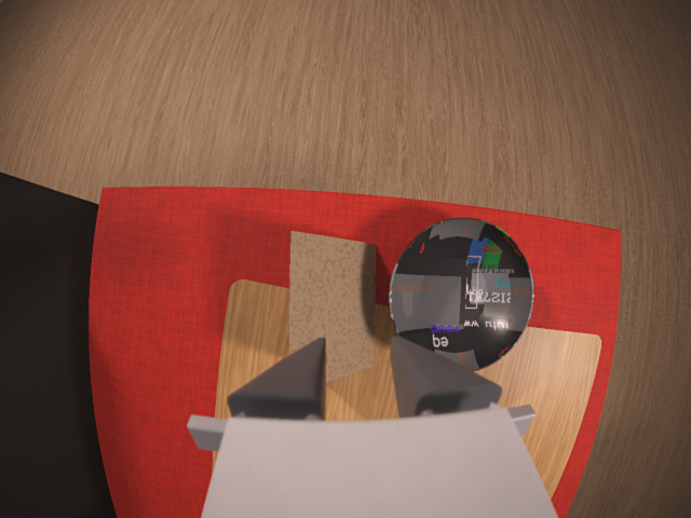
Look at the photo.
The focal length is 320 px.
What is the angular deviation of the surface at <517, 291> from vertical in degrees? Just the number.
39
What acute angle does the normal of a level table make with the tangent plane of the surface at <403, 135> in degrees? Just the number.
90
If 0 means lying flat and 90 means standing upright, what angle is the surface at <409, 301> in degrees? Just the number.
40
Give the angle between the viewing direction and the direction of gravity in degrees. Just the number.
4
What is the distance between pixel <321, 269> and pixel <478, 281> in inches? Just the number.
6.0
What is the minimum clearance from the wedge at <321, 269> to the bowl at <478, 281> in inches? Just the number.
1.1
